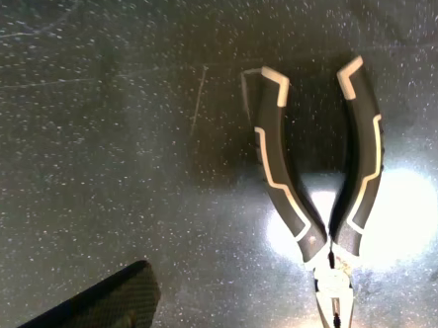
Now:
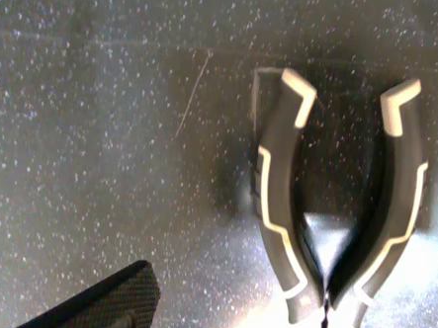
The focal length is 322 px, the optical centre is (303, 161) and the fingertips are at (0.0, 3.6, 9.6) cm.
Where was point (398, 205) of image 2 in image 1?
[365, 150]
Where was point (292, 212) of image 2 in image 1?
[289, 174]
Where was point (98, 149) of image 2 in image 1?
[133, 157]
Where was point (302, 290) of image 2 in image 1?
[308, 231]
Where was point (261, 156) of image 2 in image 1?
[257, 134]
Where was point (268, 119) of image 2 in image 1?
[257, 106]
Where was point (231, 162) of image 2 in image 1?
[236, 147]
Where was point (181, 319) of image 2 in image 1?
[220, 283]
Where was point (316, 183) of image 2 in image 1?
[303, 150]
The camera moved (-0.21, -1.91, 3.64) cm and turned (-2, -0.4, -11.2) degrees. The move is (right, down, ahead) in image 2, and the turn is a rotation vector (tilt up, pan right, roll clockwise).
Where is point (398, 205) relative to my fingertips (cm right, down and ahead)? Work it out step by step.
Same point in image 1: (365, 150)
Lens distortion: small
Without the rotation = (365, 150) rotated by (2, 0.4, 11.2) degrees = (369, 151)
Parallax in y = 151 − 205 = -54 px
Pixels from centre = 151 − 161 = -10 px
Depth = (focal length × move down − pixels from centre × move ahead) ÷ parallax = (322 × (-1.91) − (-10) × 3.64) ÷ (-54) = (-615.02 − (-36.4)) ÷ (-54) = -578.62 ÷ (-54) = 10.7 cm
Right of the camera = (x − centre x) × depth ÷ focal length = (398 − 303) × 10.7 ÷ 322 = 3.2 cm
Down from the camera = (y − centre y) × depth ÷ focal length = (205 − 161) × 10.7 ÷ 322 = 1.5 cm
From the fingertips = (right, down, depth) − fingertips = (3.2, 1.5, 10.7) − (0.0, 3.6, 9.6) = (3.2, -2.1, 1.1) cm
Between the fingers? no
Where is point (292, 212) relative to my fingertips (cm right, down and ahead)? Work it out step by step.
Same point in image 1: (289, 174)
Lens distortion: small
Without the rotation = (289, 174) rotated by (2, 0.4, 11.2) degrees = (290, 160)
Parallax in y = 160 − 212 = -52 px
Pixels from centre = 160 − 161 = -1 px
Depth = (focal length × move down − pixels from centre × move ahead) ÷ parallax = (322 × (-1.91) − (-1) × 3.64) ÷ (-52) = (-615.02 − (-3.64)) ÷ (-52) = -611.38 ÷ (-52) = 11.8 cm
Right of the camera = (x − centre x) × depth ÷ focal length = (292 − 303) × 11.8 ÷ 322 = -0.4 cm
Down from the camera = (y − centre y) × depth ÷ focal length = (212 − 161) × 11.8 ÷ 322 = 1.9 cm
From the fingertips = (right, down, depth) − fingertips = (-0.4, 1.9, 11.8) − (0.0, 3.6, 9.6) = (-0.4, -1.7, 2.2) cm
Between the fingers? no
